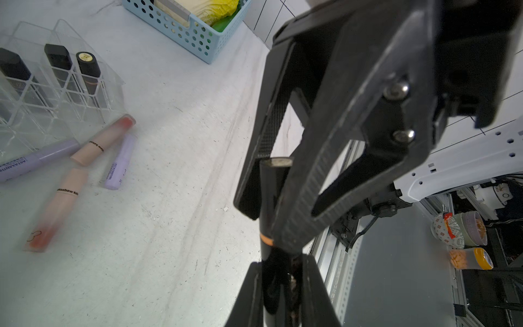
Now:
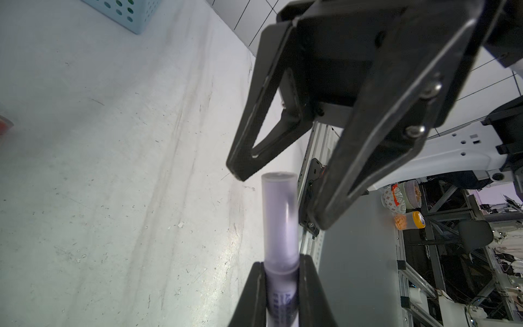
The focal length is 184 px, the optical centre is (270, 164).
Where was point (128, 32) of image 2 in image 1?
[203, 63]
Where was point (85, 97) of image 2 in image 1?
[172, 105]
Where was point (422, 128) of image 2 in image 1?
moved
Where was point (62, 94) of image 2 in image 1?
[159, 103]
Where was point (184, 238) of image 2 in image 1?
[227, 221]
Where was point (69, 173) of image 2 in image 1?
[156, 155]
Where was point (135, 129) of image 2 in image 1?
[200, 130]
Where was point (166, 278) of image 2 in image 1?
[210, 250]
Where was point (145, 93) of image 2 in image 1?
[210, 105]
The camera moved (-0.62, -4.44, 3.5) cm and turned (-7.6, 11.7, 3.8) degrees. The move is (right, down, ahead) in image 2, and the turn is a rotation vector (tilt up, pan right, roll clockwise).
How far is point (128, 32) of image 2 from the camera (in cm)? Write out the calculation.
Match in image 1: (203, 63)
Lens distortion: small, but non-square pixels can throw off triangulation
Depth ≈ 30.7 cm
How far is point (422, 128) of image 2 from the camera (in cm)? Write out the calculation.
Match in image 1: it moved, so can't triangulate
Depth ≈ 8.1 cm
